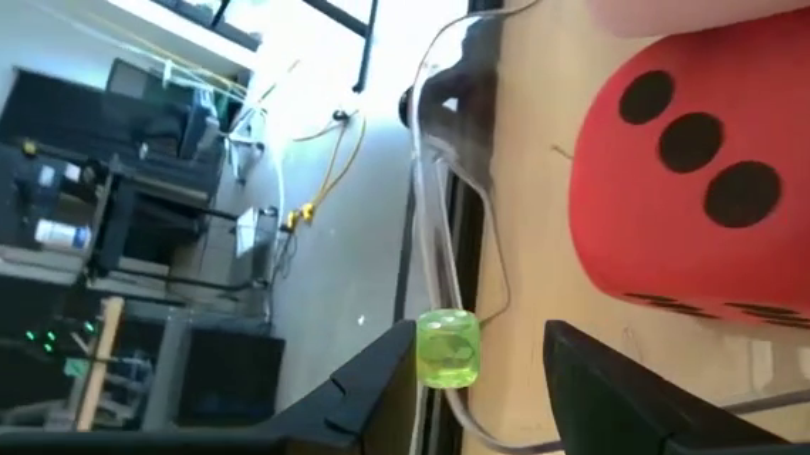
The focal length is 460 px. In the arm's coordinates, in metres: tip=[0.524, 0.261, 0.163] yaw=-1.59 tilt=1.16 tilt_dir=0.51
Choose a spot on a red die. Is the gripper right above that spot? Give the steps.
Red die: pixel (749, 185)
Where the gripper would land: (476, 340)
Error right in the image ~ 0.057 m
Error up in the image ~ 0.034 m
Image right, in the arm's axes = (cos(yaw), sin(yaw)) = (cos(-1.59), sin(-1.59)) = (-0.019, -1.000)
Image up, in the arm's axes = (-sin(yaw), cos(yaw)) = (1.000, -0.019)
Move = error right * image right + error up * image up = 0.057 * (-0.019, -1.000) + 0.034 * (1.000, -0.019) = (0.033, -0.058) m
Goal = tip + move = (0.524, 0.261) + (0.033, -0.058) = (0.557, 0.203) m
Distance to move = sqrt(0.033**2 + (-0.058)**2) = 0.067 m
Lined up (within 0.02 m)? 0.067 >= 0.02, so no
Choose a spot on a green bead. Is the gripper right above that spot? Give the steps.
Green bead: pixel (448, 349)
Where the gripper would land: (476, 340)
Error right in the image ~ -0.003 m
Error up in the image ~ -0.002 m
Image right, in the arm's axes = (cos(yaw), sin(yaw)) = (cos(-1.59), sin(-1.59)) = (-0.019, -1.000)
Image up, in the arm's axes = (-sin(yaw), cos(yaw)) = (1.000, -0.019)
Move = error right * image right + error up * image up = -0.003 * (-0.019, -1.000) + (-0.002) * (1.000, -0.019) = (-0.002, 0.003) m
Goal = tip + move = (0.524, 0.261) + (-0.002, 0.003) = (0.522, 0.264) m
Distance to move = sqrt((-0.002)**2 + 0.003**2) = 0.004 m
Lined up (within 0.02 m)? 0.004 < 0.02, so yes
